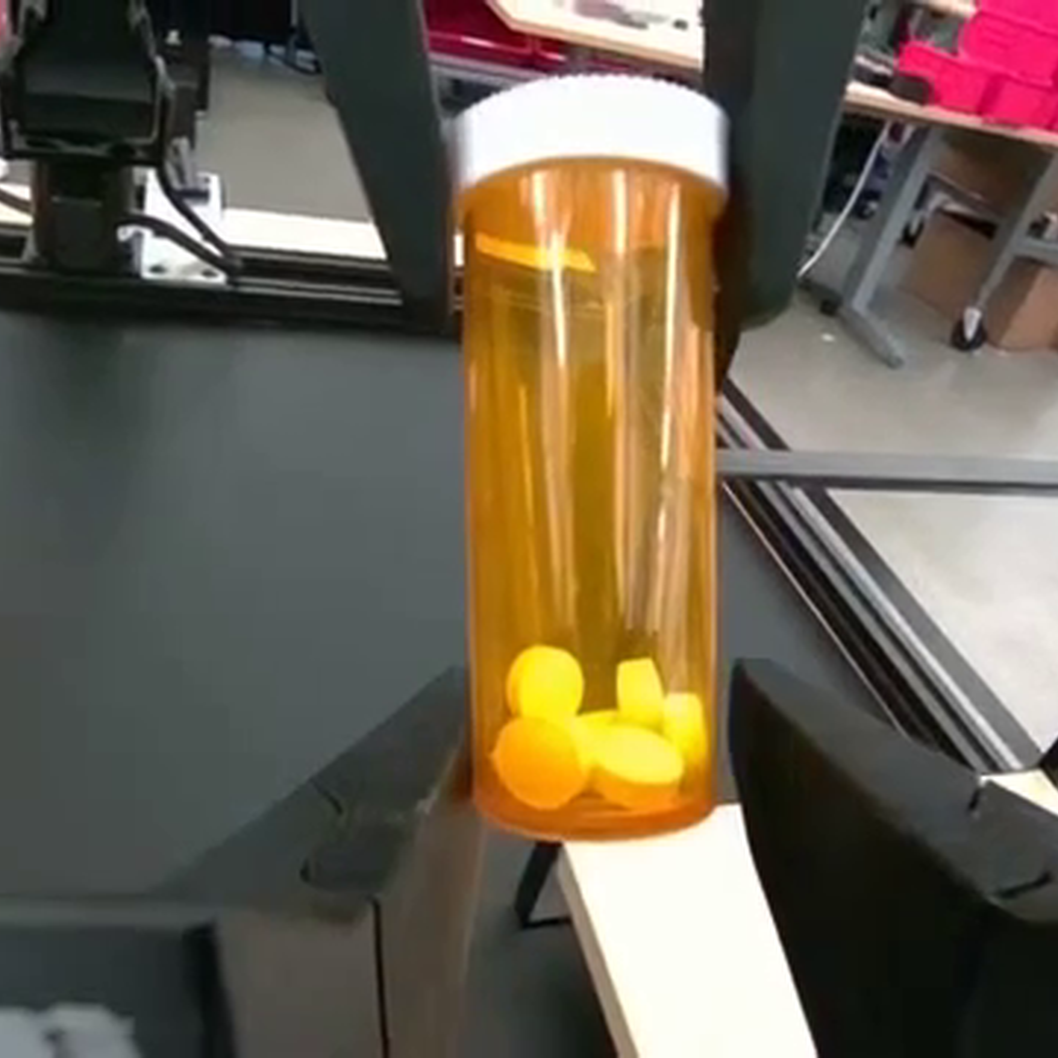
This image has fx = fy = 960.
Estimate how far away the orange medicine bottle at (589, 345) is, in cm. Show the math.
Real span ≈ 6.0 cm
Endpoints: (589, 77), (589, 836)
Apparent span = 836 − 77 = 759 px
Depth = focal length × real span ÷ apparent span = 960 × 6.0 ÷ 759 = 7.6 cm
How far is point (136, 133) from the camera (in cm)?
51.7
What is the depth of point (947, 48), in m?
2.845
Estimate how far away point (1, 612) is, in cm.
36.6
